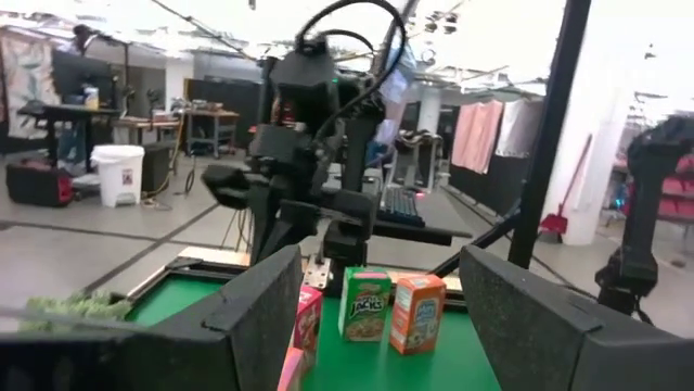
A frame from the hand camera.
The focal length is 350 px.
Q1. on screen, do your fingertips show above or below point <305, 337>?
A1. above

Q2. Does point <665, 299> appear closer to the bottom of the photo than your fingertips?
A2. yes

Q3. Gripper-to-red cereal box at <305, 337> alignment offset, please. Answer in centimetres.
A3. left 7.3 cm / down 28.8 cm

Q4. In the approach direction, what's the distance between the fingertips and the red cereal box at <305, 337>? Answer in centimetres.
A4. about 29.2 cm

